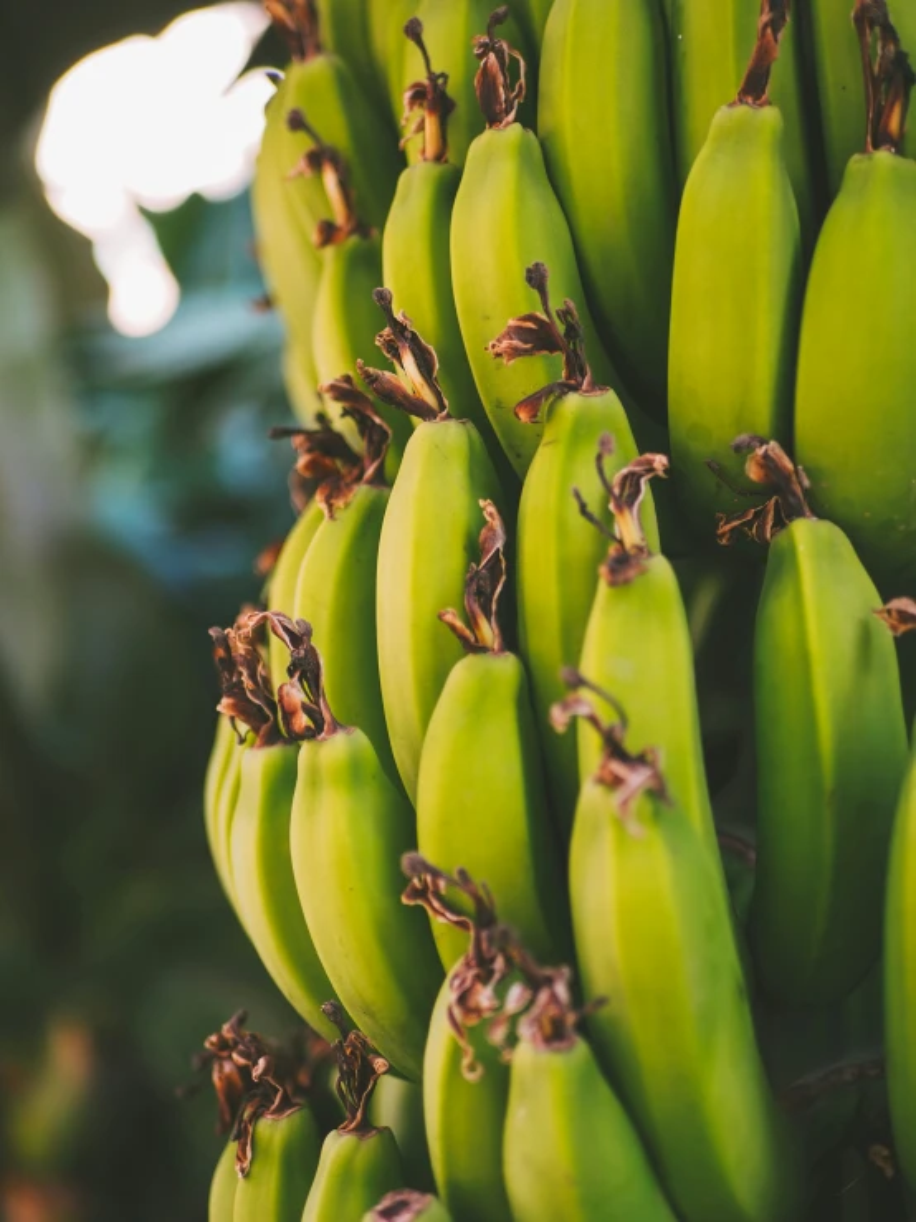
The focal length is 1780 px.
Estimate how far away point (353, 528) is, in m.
0.471
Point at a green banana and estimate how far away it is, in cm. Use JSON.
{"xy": [561, 521], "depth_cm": 41.6}
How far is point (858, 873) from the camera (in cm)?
41.0
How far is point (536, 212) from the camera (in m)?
0.446
